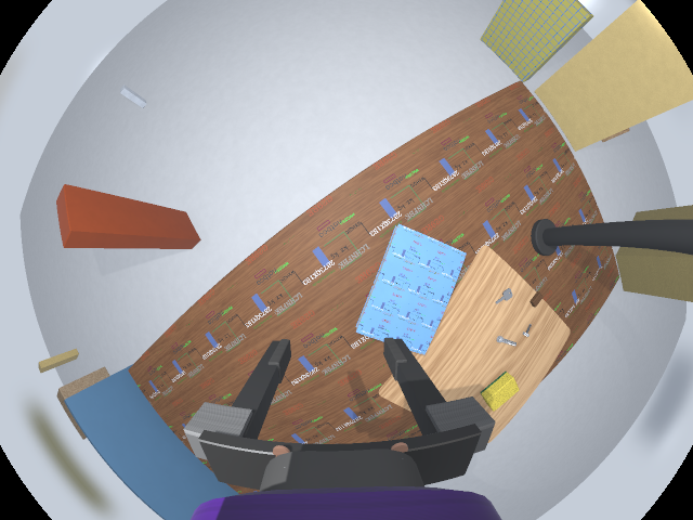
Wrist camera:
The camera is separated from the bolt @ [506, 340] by 0.467 m.
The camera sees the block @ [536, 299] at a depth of 0.459 m.
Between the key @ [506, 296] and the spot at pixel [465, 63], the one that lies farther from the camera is the spot at pixel [465, 63].
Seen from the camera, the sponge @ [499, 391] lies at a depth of 0.441 m.
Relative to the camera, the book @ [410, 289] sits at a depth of 0.446 m.
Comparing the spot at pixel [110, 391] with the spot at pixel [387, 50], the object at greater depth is the spot at pixel [387, 50].
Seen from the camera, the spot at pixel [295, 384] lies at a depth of 0.493 m.
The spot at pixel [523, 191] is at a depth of 0.468 m.
